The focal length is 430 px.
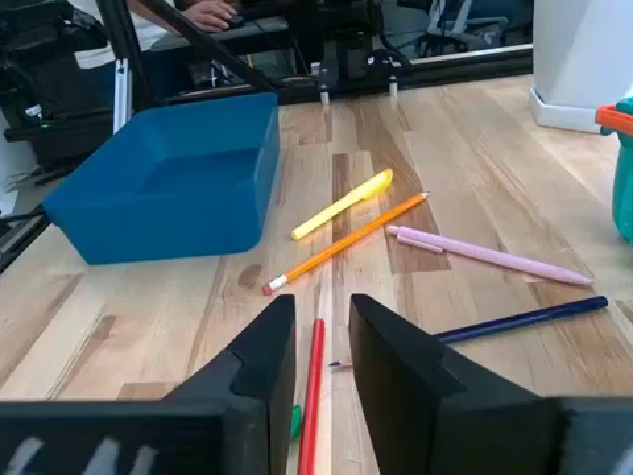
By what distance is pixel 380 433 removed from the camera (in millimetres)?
83

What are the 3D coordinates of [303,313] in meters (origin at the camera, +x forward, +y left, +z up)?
(0.303, 0.009, -0.054)

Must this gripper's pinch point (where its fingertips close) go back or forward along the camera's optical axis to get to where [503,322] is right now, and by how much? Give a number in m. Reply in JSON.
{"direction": "forward", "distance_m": 0.161}

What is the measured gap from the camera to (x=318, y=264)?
0.346 meters

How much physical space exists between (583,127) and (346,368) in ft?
1.331

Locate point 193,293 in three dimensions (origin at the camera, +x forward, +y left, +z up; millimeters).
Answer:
(334, 98, -45)

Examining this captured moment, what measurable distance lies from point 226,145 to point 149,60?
288 millimetres

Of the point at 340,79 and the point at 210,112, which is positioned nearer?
the point at 210,112

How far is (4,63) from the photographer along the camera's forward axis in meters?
0.672

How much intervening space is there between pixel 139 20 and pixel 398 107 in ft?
1.514

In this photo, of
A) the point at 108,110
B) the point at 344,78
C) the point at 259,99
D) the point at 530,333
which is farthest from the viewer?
the point at 108,110

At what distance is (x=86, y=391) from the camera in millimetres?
264

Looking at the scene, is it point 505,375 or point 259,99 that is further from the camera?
point 259,99

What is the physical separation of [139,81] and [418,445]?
2.496ft

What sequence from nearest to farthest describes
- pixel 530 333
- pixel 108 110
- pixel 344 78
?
pixel 530 333, pixel 344 78, pixel 108 110

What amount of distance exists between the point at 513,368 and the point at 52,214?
0.358 meters

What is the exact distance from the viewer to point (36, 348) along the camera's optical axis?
300mm

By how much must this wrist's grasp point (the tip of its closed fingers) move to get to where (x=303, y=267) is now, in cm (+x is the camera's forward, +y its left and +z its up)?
(22.7, 1.3, -0.5)

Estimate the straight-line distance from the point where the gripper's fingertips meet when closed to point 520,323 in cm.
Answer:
20.4

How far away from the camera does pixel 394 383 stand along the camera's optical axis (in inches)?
2.98

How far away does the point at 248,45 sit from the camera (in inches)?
42.65

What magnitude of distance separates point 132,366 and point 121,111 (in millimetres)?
509

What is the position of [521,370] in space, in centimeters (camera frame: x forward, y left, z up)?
(24.8, -11.5, -7.5)

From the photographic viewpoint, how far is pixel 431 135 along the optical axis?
20.97 inches

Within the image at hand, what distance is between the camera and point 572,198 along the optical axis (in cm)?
38.3

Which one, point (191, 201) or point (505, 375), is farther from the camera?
point (191, 201)

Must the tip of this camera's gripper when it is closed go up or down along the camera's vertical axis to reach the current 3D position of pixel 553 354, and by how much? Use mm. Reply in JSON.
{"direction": "down", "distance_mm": 49}
